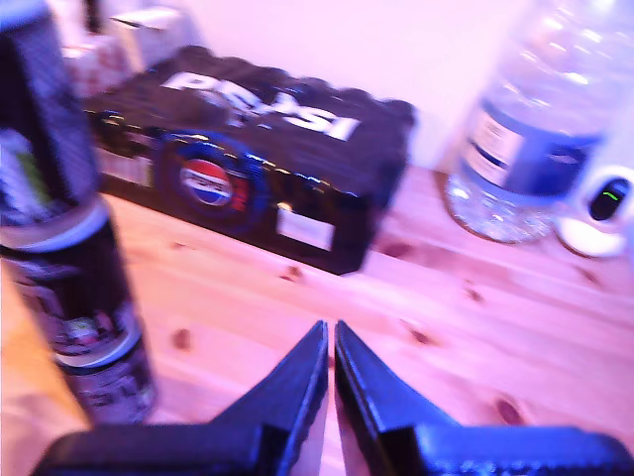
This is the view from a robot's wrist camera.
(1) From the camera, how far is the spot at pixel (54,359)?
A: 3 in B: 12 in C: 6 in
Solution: B: 12 in
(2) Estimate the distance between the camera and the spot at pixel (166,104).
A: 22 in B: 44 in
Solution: A: 22 in
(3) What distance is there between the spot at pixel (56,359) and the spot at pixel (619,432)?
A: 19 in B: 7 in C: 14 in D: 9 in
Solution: A: 19 in
